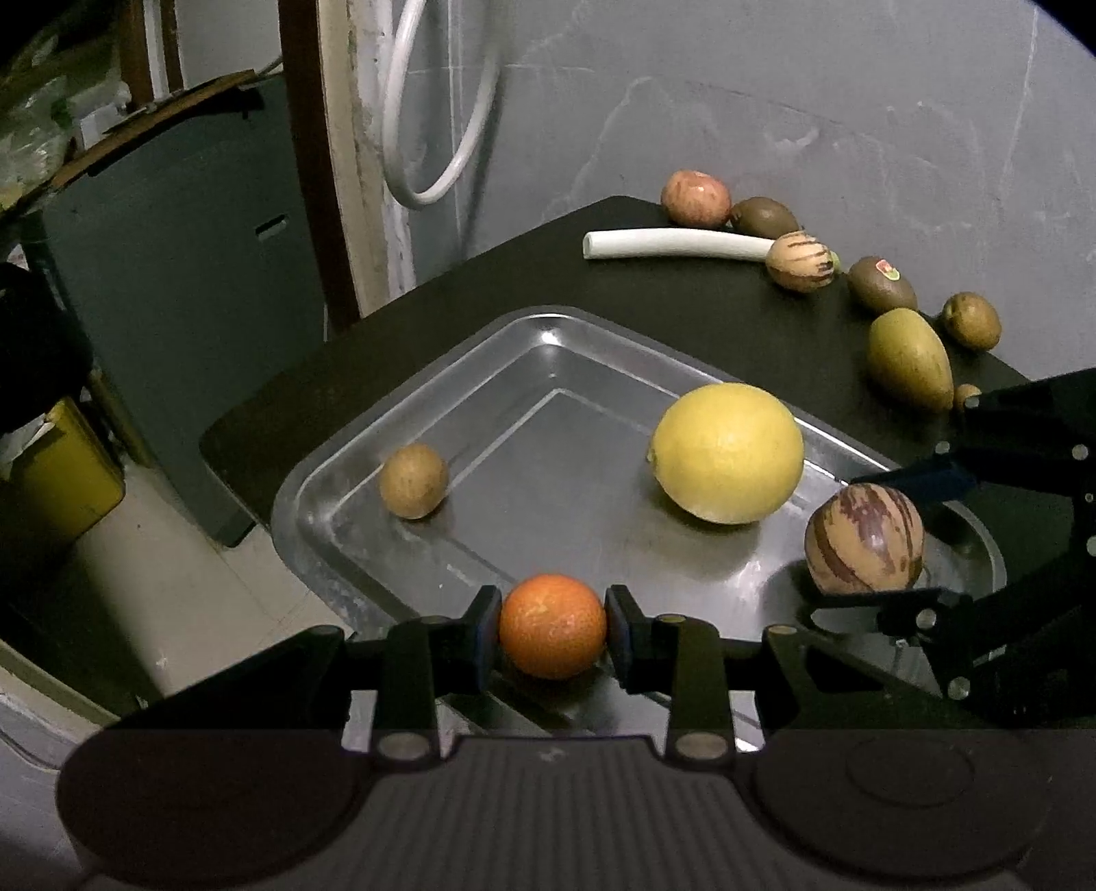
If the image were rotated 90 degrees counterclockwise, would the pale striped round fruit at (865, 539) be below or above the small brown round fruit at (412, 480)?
above
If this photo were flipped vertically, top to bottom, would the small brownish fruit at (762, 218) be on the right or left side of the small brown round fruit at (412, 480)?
right
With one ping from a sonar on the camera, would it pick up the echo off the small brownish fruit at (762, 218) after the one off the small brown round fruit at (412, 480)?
yes
